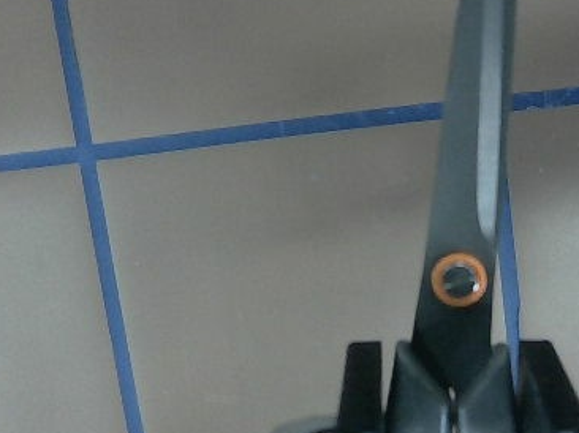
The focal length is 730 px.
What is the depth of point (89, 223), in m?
0.437
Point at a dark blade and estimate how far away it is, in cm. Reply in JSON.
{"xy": [453, 335], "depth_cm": 13.7}
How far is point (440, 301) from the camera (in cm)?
13.7
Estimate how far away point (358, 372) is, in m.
0.146
